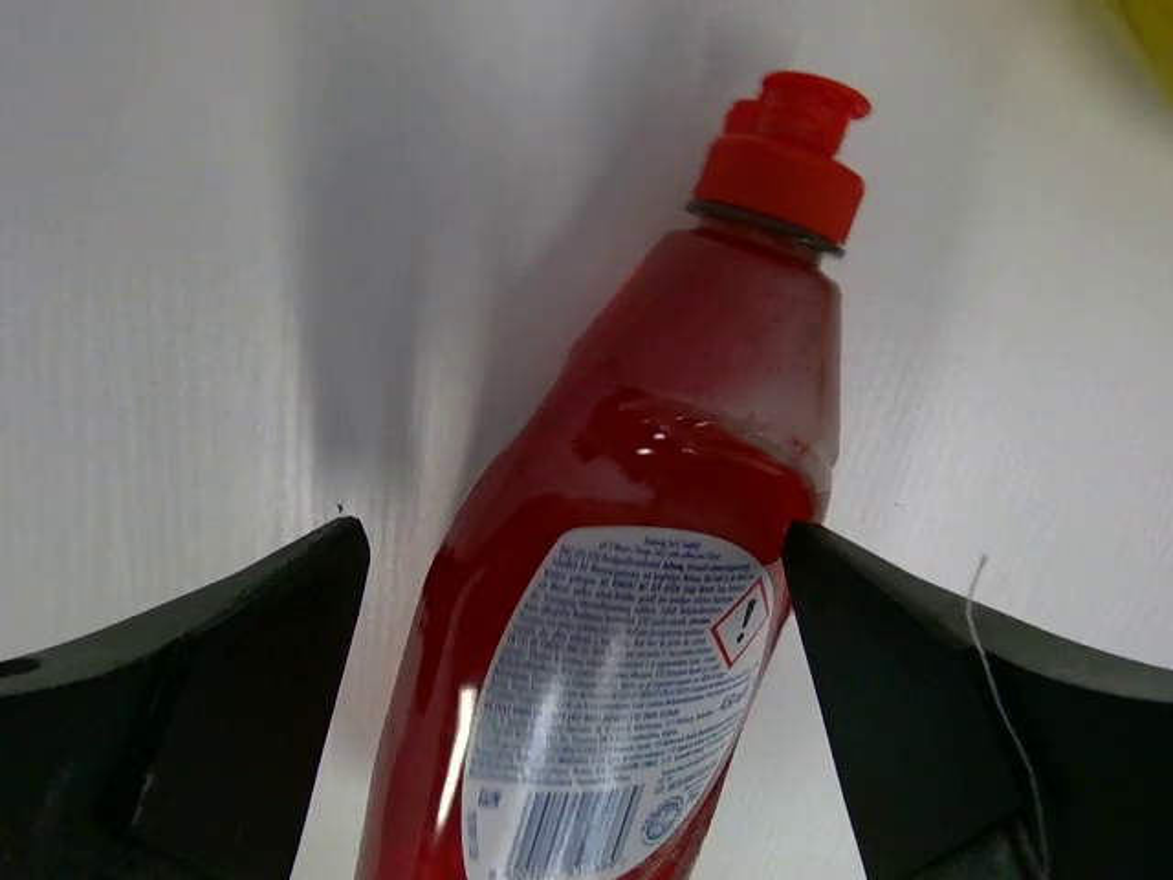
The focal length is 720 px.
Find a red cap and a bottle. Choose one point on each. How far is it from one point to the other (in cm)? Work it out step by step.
Red cap: at (772, 165), depth ≈ 12.4 cm
Bottle: at (605, 605), depth ≈ 13.2 cm
Difference across the image ≈ 8.4 cm
Depth difference = 13.2 - 12.4 = 0.8 cm
Total distance = √(difference across the image² + depth difference²) = √(8.4² + 0.8²) = 8.4 cm
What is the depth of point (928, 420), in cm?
18.3
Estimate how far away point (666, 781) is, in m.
0.153
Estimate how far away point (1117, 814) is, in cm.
6.0
